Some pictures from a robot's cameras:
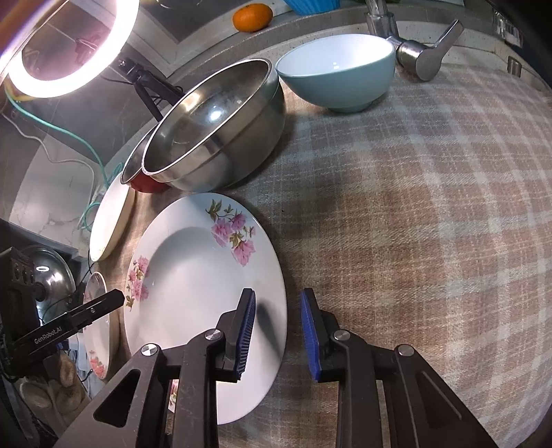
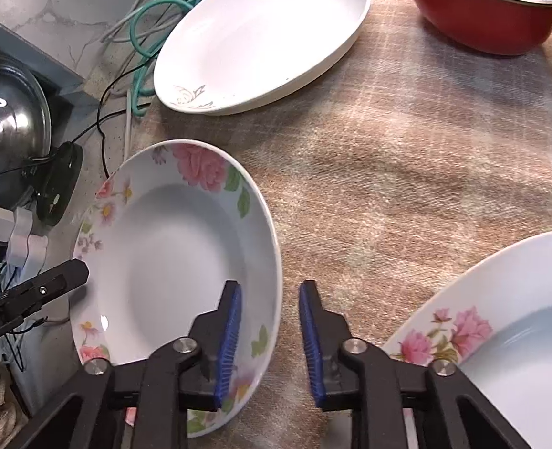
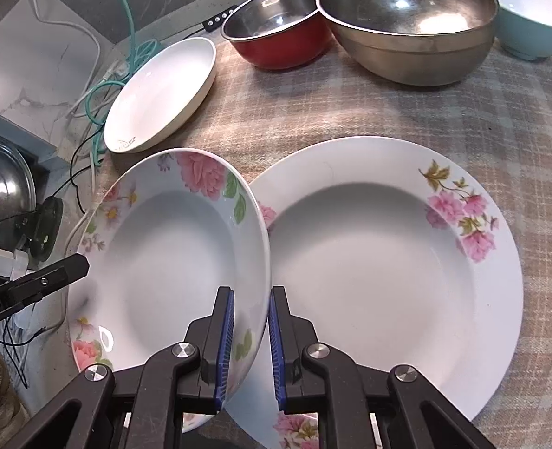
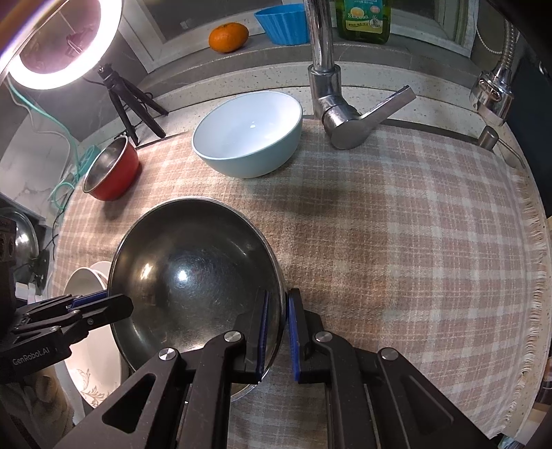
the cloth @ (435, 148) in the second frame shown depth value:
5.1 inches
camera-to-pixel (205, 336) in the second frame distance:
3.4 inches
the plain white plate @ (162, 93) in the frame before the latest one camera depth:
13.0 inches
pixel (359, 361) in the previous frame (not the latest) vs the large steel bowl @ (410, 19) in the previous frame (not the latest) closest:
Pixel (359, 361) in the previous frame (not the latest)
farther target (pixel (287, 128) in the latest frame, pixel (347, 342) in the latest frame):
Pixel (287, 128) in the latest frame
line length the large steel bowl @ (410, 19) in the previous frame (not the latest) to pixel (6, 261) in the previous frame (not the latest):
26.8 inches
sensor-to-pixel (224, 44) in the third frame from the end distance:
8.6 inches
